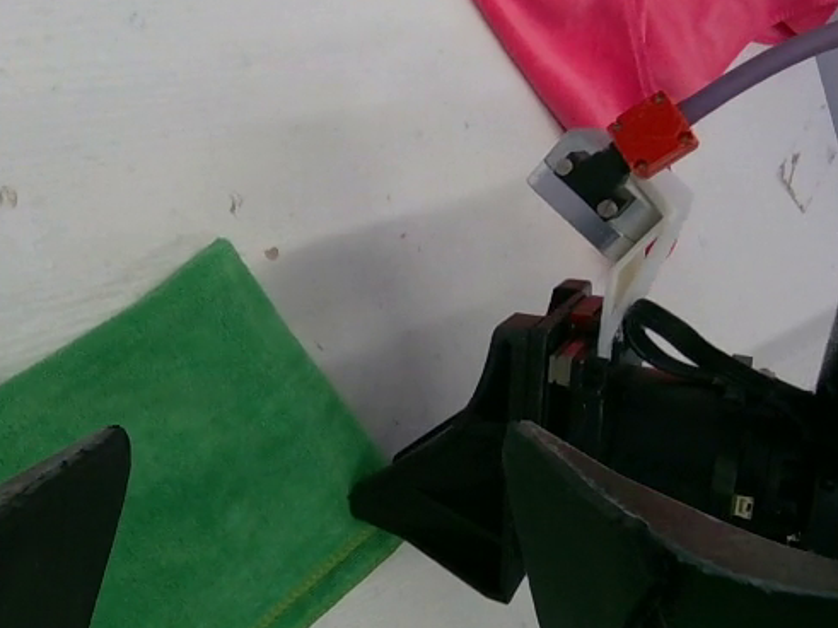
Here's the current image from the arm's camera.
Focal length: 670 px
1. distance left right from fingers to the green towel at (238,541) (cm)? Tell me briefly.
Around 3.8 cm left.
2. Distance from the end of the fingers to the pink towel at (613,4), please. [cm] Tell me briefly.
Estimated at 34.9 cm.
3. how far forward must the claw go to be level with the green towel at (238,541)
[cm] Tell me briefly.
Close to 3.0 cm.
